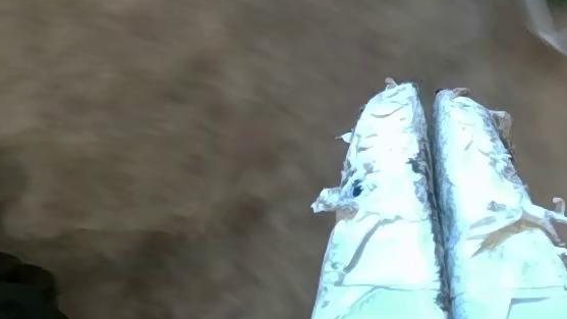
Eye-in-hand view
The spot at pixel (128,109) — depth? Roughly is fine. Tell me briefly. Depth: 571 mm.
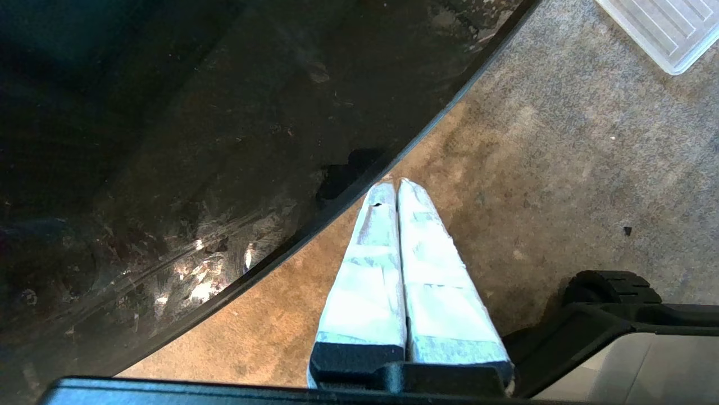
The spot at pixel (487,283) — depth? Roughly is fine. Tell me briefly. Depth: 563 mm.
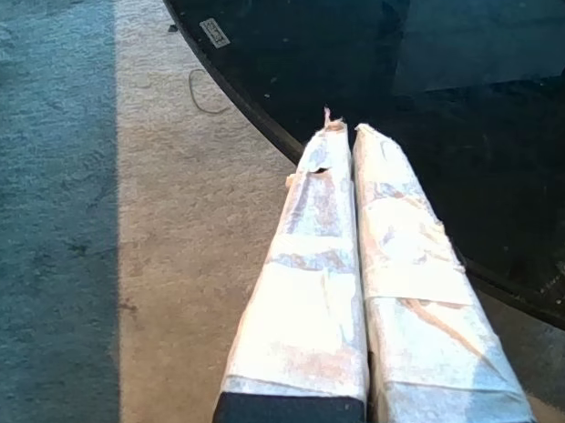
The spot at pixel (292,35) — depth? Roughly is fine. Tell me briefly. Depth: 366 mm.
